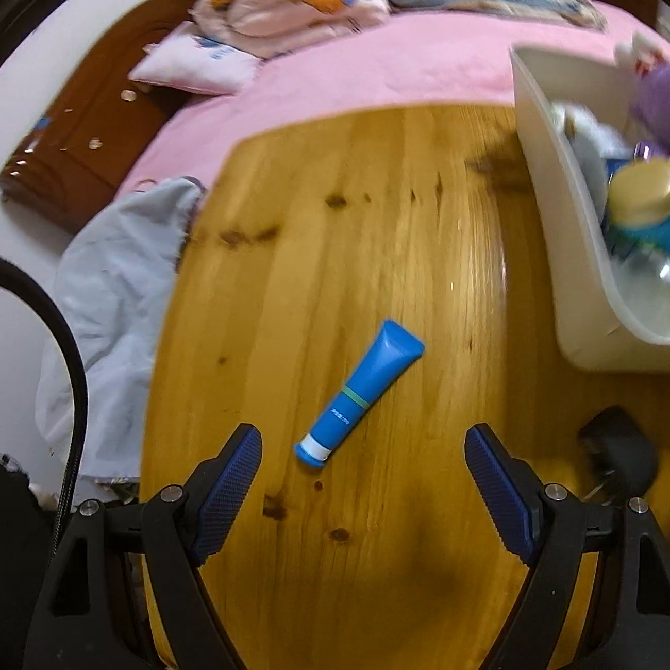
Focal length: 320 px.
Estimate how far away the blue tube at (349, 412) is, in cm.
18.7
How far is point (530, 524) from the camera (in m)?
0.06
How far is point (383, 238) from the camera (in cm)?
21.0
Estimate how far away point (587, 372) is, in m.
0.15
